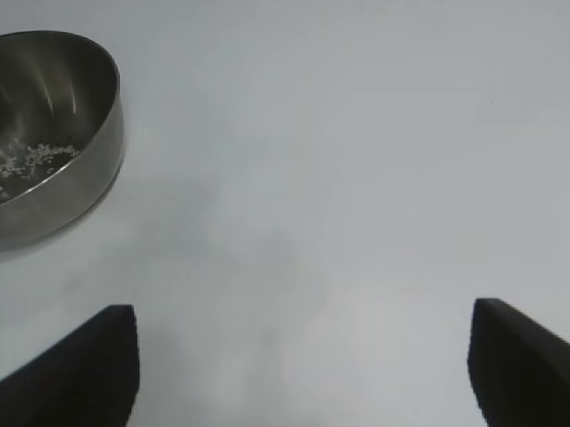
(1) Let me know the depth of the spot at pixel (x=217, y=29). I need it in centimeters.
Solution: approx. 57cm
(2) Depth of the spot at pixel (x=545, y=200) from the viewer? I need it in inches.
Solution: approx. 16in
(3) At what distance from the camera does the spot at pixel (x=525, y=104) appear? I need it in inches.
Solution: approx. 19in
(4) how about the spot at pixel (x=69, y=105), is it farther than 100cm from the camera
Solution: nope
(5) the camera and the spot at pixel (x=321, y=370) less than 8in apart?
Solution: nope
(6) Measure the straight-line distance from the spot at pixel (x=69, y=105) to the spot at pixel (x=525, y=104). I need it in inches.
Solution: approx. 16in
